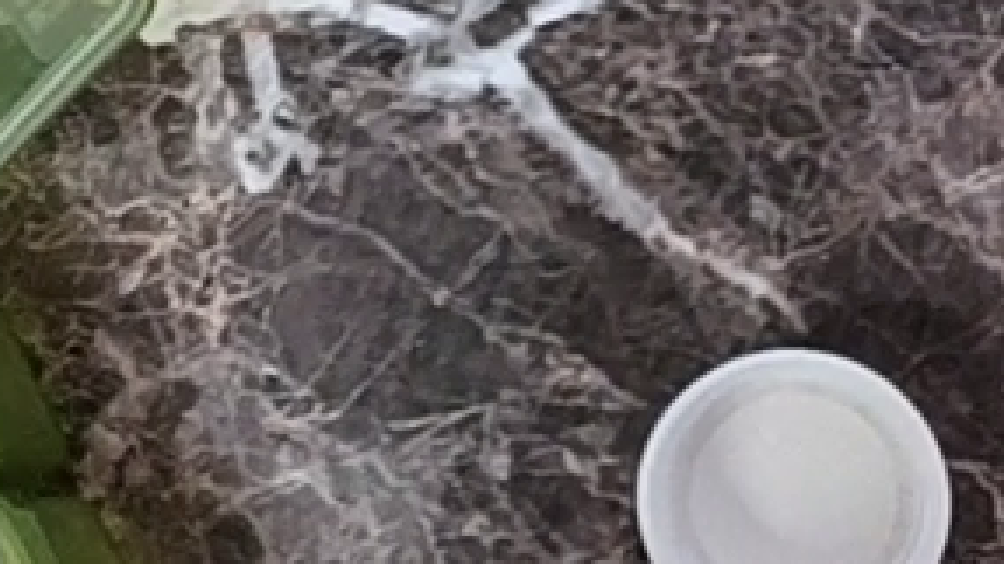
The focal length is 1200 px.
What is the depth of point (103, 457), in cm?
13.3
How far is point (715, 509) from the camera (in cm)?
11.5
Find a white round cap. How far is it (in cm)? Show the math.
Location: (795, 502)
Edge pixels: (638, 502), (949, 502)
Span in pixels = 949 - 638 = 311 px
Real span ≈ 3.0 cm
Distance = focal length × real span / span in pixels = 1200 × 3.0 / 311 = 11.6 cm
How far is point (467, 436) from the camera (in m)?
0.13
